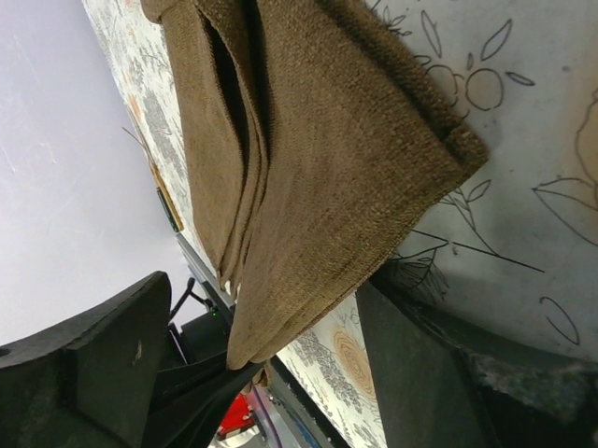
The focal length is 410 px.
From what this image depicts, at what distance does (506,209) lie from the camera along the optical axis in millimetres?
87

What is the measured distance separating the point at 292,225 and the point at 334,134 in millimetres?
40

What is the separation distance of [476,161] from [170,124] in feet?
1.08

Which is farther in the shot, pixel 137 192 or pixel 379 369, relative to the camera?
pixel 137 192

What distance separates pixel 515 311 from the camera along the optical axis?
0.318 ft

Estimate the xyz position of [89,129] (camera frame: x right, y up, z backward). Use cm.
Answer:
(-37.0, 16.8, -68.3)

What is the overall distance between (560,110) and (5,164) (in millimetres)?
783

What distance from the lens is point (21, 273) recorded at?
689mm

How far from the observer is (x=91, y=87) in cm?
66.7

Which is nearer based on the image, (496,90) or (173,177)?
(496,90)

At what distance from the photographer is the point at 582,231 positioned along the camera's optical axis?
0.247 feet

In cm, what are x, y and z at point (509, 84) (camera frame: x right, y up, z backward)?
(3.7, 2.5, -7.5)

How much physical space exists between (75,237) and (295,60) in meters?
0.74

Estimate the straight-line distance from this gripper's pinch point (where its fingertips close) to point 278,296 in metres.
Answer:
0.01

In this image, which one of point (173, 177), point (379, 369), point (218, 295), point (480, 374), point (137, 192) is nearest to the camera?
point (480, 374)

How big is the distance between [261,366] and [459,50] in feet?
0.68

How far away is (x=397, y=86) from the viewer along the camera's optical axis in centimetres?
9.1

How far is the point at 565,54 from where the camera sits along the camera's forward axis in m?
0.07

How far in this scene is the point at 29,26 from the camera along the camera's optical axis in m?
0.60

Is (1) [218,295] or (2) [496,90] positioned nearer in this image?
(2) [496,90]

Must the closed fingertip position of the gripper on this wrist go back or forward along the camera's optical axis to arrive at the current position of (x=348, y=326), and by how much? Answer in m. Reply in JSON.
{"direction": "forward", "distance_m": 0.043}

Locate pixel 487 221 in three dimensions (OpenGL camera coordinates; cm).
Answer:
(4.2, 0.0, -9.3)

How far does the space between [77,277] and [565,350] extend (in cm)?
81.3

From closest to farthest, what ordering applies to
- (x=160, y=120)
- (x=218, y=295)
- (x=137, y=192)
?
(x=160, y=120) → (x=218, y=295) → (x=137, y=192)

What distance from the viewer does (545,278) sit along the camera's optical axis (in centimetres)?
8.6

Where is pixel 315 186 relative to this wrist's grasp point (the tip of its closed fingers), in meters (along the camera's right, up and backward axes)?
(0.018, 0.031, 0.028)

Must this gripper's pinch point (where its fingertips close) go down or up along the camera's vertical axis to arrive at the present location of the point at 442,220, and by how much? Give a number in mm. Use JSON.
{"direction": "up", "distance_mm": 21}
